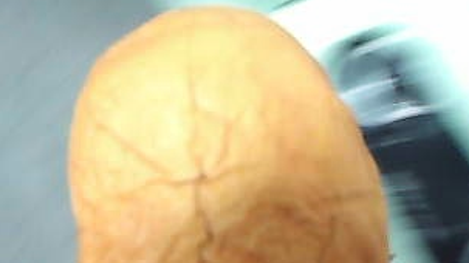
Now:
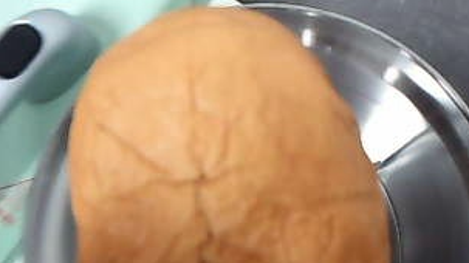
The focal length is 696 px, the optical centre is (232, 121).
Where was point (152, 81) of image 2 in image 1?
moved
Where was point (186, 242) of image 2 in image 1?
moved
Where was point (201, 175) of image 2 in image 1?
moved
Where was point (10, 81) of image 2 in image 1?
out of view
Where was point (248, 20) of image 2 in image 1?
moved
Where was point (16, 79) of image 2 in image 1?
out of view
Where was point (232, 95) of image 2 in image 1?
moved
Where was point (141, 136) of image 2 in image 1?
moved
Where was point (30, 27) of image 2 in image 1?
out of view
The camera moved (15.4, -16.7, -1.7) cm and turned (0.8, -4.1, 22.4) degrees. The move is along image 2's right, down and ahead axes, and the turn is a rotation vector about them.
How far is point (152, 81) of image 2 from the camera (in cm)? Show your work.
In image 1: it moved, so can't triangulate
Estimated depth ≈ 10.2 cm
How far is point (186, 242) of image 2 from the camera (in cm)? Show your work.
In image 1: it moved, so can't triangulate
Estimated depth ≈ 9.6 cm
